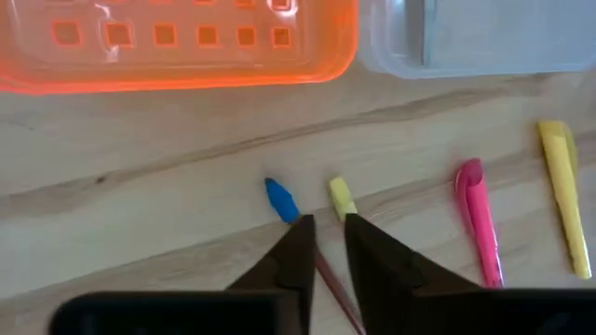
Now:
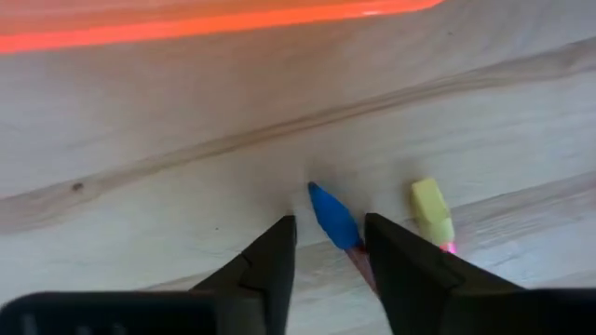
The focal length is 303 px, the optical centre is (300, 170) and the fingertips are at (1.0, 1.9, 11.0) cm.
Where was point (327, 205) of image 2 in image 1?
[279, 194]
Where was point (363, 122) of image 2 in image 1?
[297, 141]
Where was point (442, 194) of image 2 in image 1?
[348, 187]
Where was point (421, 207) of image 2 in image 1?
[335, 195]
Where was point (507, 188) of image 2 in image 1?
[387, 185]
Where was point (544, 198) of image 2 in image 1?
[409, 193]
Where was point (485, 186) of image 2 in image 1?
[374, 184]
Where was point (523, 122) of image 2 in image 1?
[391, 145]
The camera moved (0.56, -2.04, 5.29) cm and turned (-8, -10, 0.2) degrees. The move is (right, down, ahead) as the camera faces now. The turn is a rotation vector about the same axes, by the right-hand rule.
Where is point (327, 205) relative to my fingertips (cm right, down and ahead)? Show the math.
In image 1: (279, 194)
Lens distortion: small
Corrected for the turn = (279, 194) rotated by (8, 10, -0.2) degrees = (332, 152)
Disparity in y = 152 - 205 = -53 px
Pixels from centre = 152 - 170 = -18 px
Depth = (focal length * move down - pixels from centre * move ahead) / disparity = (303 * (-2.04) - (-18) * 5.29) / (-53) = (-618.12 - (-95.22)) / (-53) = -522.9 / (-53) = 9.9 cm
Right of the camera = (x - centre x) * depth / focal length = (327 - 300) * 9.9 / 303 = 0.9 cm
Down from the camera = (y - centre y) * depth / focal length = (205 - 170) * 9.9 / 303 = 1.1 cm
From the fingertips = (right, down, depth) - fingertips = (0.9, 1.1, 9.9) - (1.0, 1.9, 11.0) = (-0.1, -0.8, -1.1) cm
If I closed now, would that point be between the fingertips? maybe
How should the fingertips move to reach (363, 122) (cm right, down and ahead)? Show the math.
In image 1: (297, 141)
Lens distortion: small
Corrected for the turn = (297, 141) rotated by (8, 10, -0.2) degrees = (351, 97)
Disparity in y = 97 - 122 = -25 px
Pixels from centre = 97 - 170 = -73 px
Depth = (focal length * move down - pixels from centre * move ahead) / disparity = (303 * (-2.04) - (-73) * 5.29) / (-25) = (-618.12 - (-386.17)) / (-25) = -231.95 / (-25) = 9.3 cm
Right of the camera = (x - centre x) * depth / focal length = (363 - 300) * 9.3 / 303 = 1.9 cm
Down from the camera = (y - centre y) * depth / focal length = (122 - 170) * 9.3 / 303 = -1.5 cm
From the fingertips = (right, down, depth) - fingertips = (1.9, -1.5, 9.3) - (1.0, 1.9, 11.0) = (0.9, -3.4, -1.7) cm
If I closed now, would that point be between the fingertips? no
